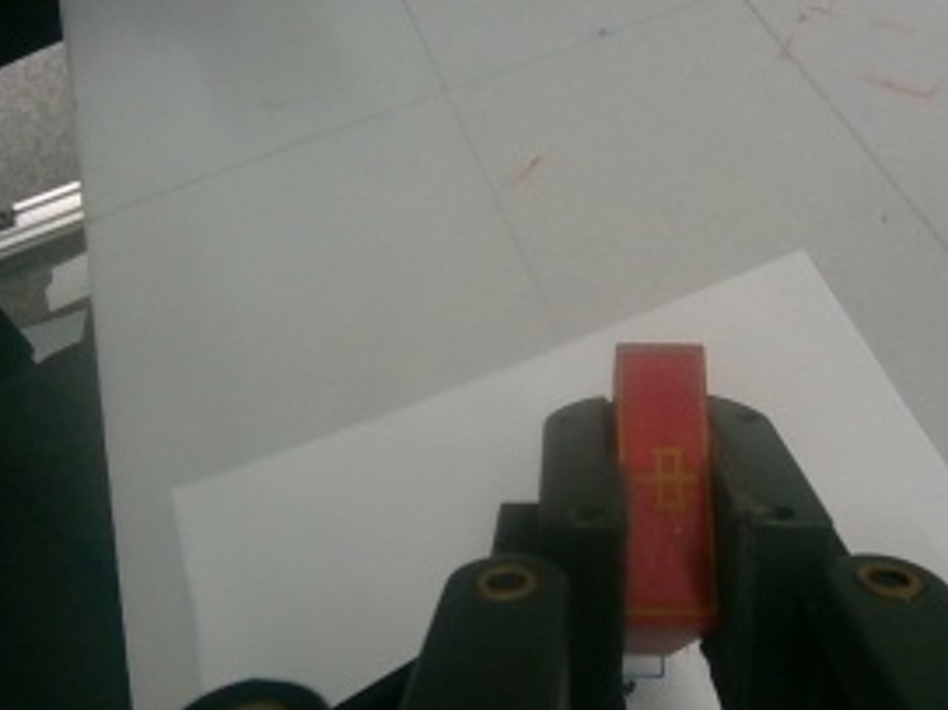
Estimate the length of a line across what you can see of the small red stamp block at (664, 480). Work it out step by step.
True size: about 3.8 cm
Endpoints: (658, 342), (672, 653)
Size in the image = sqrt((672 - 658)^2 + (653 - 342)^2) = 311 px
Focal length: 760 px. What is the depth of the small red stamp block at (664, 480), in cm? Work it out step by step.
Depth = focal length * true size / size in the image = 760 * 3.8 / 311 = 9.3 cm
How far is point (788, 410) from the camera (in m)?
0.16
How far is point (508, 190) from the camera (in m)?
0.20
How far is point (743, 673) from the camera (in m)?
0.08
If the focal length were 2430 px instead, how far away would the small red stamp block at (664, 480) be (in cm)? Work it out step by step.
Depth = focal length * true size / size in the image = 2430 * 3.8 / 311 = 29.7 cm
